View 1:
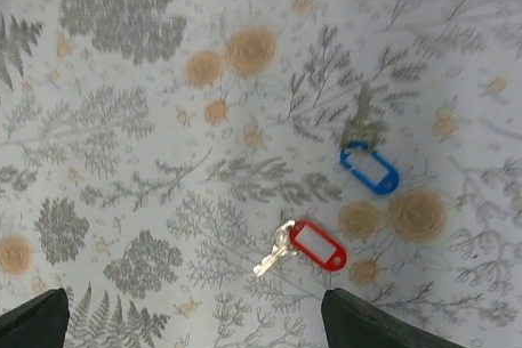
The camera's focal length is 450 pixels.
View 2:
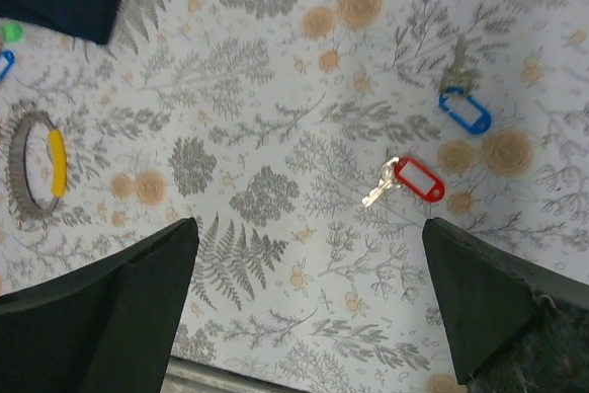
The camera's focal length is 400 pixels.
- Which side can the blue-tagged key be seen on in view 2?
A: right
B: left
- A
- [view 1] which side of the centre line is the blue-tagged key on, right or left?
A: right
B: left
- A
